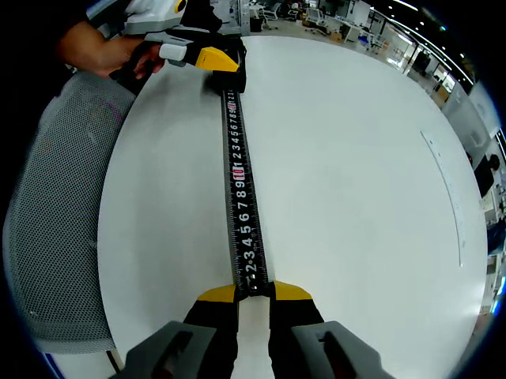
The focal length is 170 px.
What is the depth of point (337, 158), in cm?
16.1
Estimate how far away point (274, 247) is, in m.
0.135
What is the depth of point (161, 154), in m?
0.166
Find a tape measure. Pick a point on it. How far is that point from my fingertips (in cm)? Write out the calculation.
Where the fingertips would meet: pixel (260, 277), depth ≈ 12.5 cm
Tape measure: pixel (245, 233), depth ≈ 12.0 cm
Forward = object depth − fingertip depth = 12.0 − 12.5 = -0.5 cm
Right of the fingertips ≈ -1.1 cm
Down from the fingertips ≈ -3.8 cm
Total distance = √(forward² + right² + down²) = √((-0.5)² + (-1.1)² + (-3.8)²) = 4.0 cm
